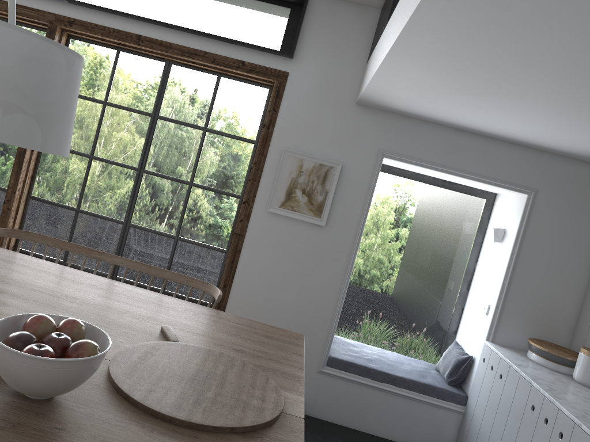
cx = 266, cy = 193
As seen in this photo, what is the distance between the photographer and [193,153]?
3.92m

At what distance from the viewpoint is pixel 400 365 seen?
393cm

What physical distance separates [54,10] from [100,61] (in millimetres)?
488

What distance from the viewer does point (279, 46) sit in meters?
3.83

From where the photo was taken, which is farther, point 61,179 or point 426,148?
point 61,179

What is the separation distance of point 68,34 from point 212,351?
303cm

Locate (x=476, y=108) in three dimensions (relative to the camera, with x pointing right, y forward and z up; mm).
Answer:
(1181, 2851, 478)

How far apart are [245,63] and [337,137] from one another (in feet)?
2.83

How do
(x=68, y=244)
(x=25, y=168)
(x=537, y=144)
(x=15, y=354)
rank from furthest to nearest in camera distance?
(x=25, y=168) → (x=537, y=144) → (x=68, y=244) → (x=15, y=354)

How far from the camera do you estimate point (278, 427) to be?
1.56 metres

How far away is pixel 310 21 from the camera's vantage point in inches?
145

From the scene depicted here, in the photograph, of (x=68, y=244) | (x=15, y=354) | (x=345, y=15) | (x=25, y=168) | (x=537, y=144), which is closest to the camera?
(x=15, y=354)

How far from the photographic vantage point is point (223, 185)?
3.90 meters

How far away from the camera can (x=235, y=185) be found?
389 centimetres

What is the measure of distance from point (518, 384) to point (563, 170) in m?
1.52

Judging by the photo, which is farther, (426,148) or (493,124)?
(426,148)

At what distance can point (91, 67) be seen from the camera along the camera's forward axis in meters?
3.97

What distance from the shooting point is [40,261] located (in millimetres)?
2647

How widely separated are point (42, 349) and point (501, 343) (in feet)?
10.8

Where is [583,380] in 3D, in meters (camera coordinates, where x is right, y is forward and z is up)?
(1.92, 3.07, -1.12)

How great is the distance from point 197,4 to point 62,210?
191cm

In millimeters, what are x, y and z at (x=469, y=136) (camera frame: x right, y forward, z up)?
(1445, 3616, 410)

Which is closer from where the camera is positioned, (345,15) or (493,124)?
(493,124)
